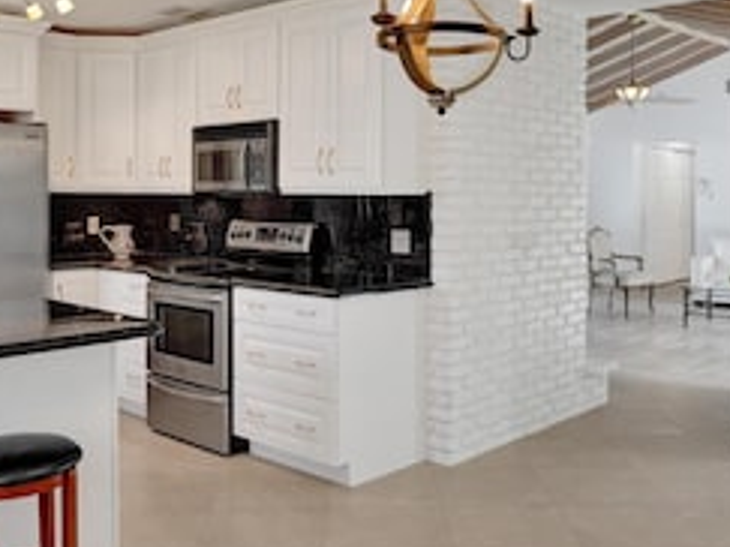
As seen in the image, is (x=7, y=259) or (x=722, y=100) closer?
(x=7, y=259)

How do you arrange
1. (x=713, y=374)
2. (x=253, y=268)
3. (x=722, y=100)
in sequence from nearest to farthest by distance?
(x=253, y=268)
(x=713, y=374)
(x=722, y=100)

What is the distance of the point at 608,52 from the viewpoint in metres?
10.9

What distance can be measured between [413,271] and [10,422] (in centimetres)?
217

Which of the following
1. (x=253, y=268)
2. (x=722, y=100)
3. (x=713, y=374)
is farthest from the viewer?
(x=722, y=100)

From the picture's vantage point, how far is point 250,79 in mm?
4872

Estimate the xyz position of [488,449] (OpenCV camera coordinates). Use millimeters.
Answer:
(639, 877, 4713)

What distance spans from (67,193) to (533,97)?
10.5ft

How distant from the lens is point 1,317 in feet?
10.6

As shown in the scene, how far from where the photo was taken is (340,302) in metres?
4.14

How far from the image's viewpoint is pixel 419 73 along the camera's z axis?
214cm

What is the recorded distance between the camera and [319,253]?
5.05 m

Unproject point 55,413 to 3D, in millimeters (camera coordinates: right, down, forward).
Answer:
(-1020, 448, 3136)

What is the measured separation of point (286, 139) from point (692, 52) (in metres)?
8.75

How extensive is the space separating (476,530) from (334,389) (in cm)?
91

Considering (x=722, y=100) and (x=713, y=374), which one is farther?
(x=722, y=100)

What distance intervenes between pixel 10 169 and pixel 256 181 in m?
1.45

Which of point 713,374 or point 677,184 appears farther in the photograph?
point 677,184

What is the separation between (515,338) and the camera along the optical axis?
4900mm

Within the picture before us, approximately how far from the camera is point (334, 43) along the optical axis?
439 cm

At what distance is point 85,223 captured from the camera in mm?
6333

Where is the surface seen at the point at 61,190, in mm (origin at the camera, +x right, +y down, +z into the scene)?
(-1959, -559, 5963)

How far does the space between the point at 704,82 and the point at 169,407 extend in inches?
380
